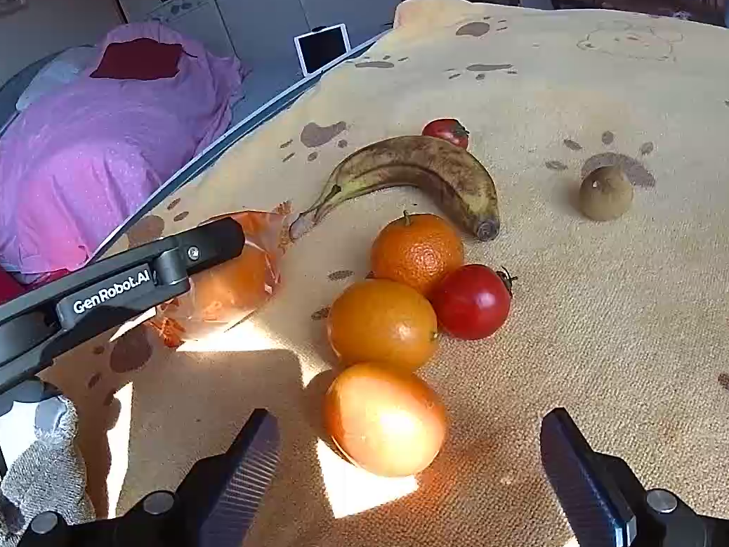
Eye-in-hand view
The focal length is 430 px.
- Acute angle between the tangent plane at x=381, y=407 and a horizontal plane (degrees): 21 degrees
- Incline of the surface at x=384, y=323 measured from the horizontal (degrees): 28 degrees
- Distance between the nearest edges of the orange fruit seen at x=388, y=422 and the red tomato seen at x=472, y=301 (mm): 34 millimeters
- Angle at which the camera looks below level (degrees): 41 degrees
